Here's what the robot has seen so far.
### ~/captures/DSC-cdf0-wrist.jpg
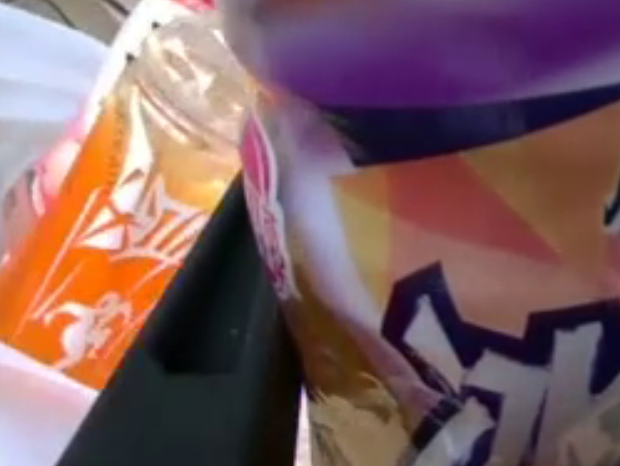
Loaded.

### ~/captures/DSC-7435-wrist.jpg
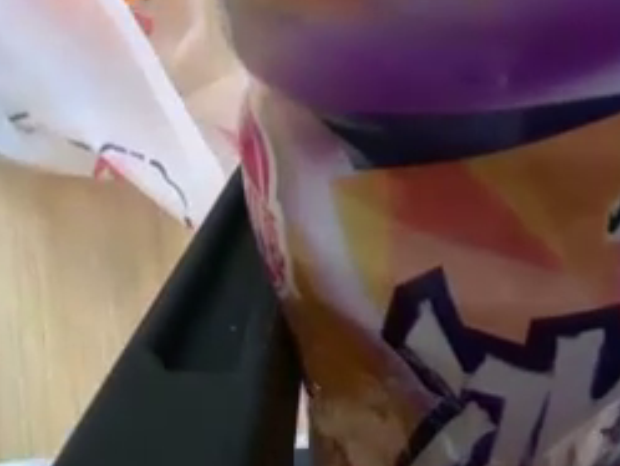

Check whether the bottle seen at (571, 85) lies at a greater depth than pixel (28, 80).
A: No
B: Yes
A
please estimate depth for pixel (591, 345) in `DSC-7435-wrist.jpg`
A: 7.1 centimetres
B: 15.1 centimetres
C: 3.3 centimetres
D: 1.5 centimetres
A
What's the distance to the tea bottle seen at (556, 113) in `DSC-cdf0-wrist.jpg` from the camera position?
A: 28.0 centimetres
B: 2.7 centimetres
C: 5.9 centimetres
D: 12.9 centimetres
C
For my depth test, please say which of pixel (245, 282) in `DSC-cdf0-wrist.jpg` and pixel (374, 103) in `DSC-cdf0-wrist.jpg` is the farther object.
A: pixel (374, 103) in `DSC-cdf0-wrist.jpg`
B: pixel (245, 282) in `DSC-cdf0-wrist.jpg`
B
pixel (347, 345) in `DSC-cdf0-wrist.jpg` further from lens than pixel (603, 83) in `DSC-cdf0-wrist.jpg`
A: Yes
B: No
A
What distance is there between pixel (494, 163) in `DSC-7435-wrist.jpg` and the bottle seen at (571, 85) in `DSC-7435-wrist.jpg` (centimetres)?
0.9 centimetres
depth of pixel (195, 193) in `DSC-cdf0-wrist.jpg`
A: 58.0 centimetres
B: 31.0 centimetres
B
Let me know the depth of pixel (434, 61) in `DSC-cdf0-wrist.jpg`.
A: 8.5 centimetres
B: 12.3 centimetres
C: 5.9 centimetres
C
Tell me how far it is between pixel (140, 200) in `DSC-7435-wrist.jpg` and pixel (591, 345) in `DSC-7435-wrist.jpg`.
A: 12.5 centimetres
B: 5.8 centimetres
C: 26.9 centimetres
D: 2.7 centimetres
C
